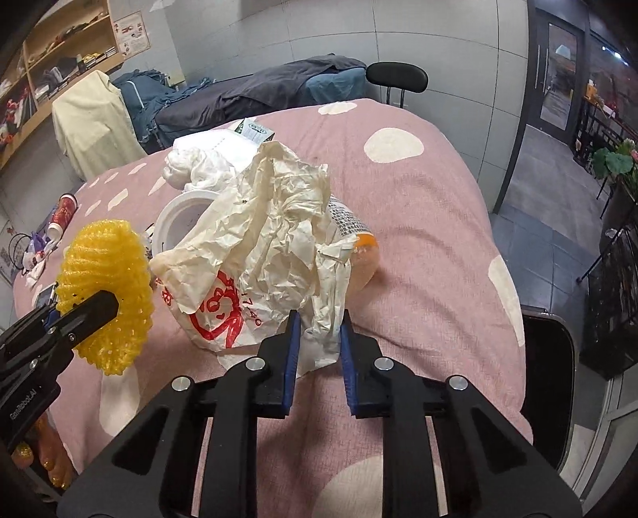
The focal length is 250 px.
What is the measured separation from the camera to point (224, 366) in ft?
0.43

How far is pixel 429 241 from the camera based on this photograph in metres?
0.16

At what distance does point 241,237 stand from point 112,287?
0.247 feet

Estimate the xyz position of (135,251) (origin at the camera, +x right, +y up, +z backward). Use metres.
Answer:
(-0.089, 0.003, -0.094)

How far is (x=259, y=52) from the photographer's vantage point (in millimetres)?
1219

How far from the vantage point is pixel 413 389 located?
6.2 centimetres

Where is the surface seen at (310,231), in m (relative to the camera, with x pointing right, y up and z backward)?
(-0.004, 0.011, -0.104)

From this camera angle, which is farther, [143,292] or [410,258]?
[410,258]

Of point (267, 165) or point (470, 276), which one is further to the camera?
point (470, 276)

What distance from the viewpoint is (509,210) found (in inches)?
43.10

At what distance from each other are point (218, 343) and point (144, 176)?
533mm

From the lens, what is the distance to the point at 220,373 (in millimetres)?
126

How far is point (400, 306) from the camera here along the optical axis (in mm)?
135

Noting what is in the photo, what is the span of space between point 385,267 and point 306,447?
121 millimetres

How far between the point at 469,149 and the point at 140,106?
90.68 inches

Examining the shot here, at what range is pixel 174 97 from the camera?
1.48 meters

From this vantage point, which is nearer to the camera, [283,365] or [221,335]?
[283,365]

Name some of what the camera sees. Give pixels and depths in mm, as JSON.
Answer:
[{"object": "orange bottle", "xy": [363, 259], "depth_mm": 133}]
